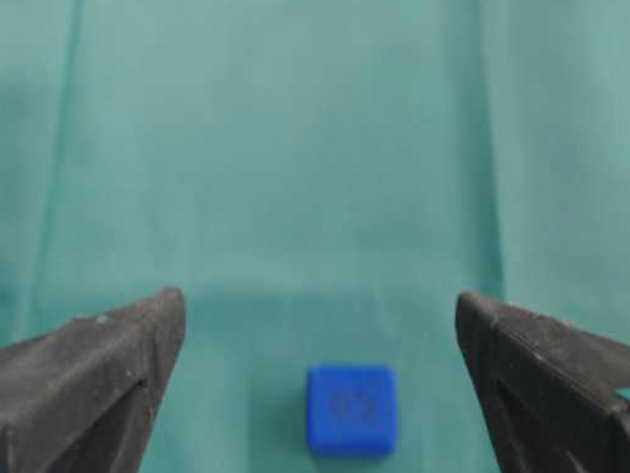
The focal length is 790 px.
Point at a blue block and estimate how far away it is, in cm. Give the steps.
Position in the image: (352, 410)
Opposite edges: (305, 411), (397, 411)
Size in pixels = 397 - 305 = 92 px
Real size ~ 3.9 cm
Depth = focal length * real size / size in pixels = 790 * 3.9 / 92 = 33.5 cm
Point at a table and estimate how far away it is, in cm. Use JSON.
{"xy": [298, 135], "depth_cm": 42.6}
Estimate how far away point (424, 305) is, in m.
0.394
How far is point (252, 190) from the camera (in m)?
0.416
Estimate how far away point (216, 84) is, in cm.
43.7
